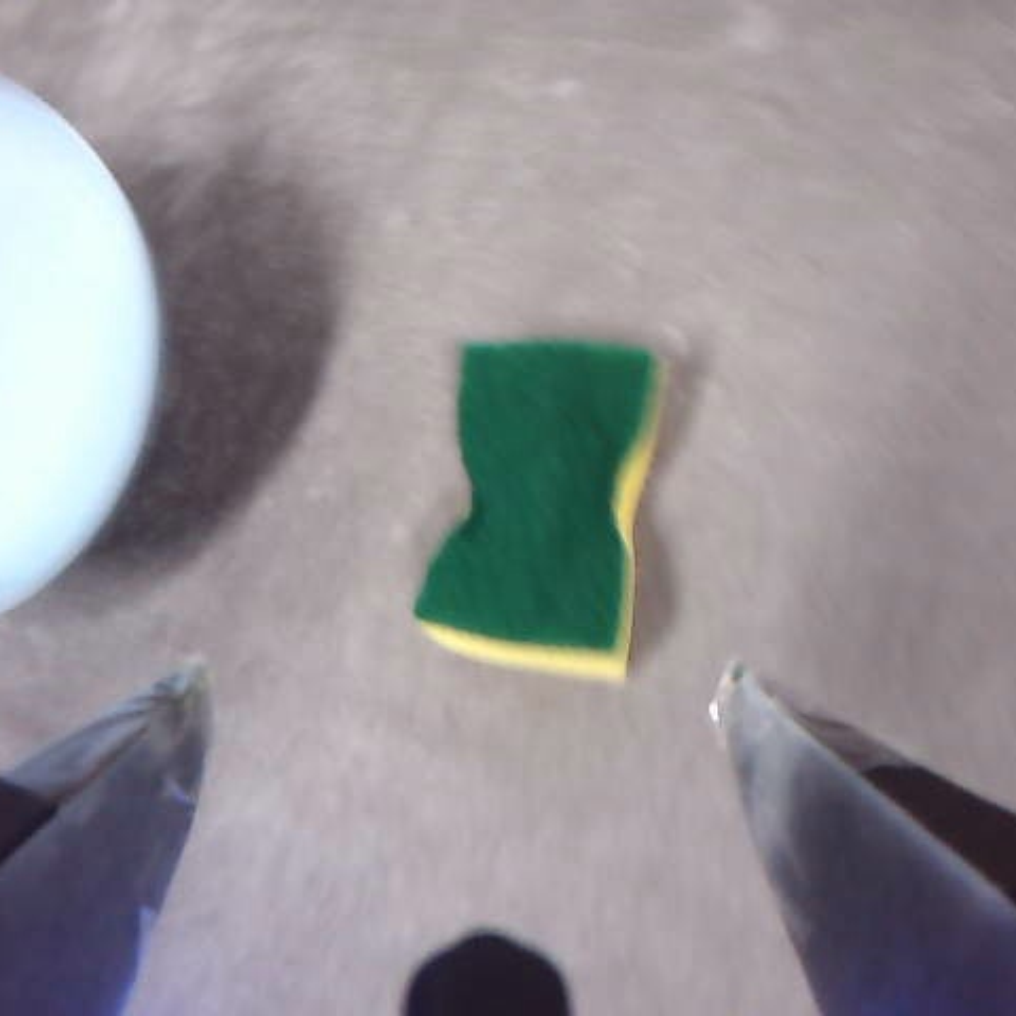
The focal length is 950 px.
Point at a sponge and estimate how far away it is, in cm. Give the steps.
Pixel: (528, 587)
Opposite edges: (517, 666), (558, 338)
Size in pixels = √((558 - 517)² + (666 - 338)²) = 331 px
Real size ≈ 10.7 cm
Distance = focal length · real size / size in pixels = 950 · 10.7 / 331 = 30.7 cm
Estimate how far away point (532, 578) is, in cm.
29.1
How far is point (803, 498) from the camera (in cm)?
30.3
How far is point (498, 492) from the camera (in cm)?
30.7
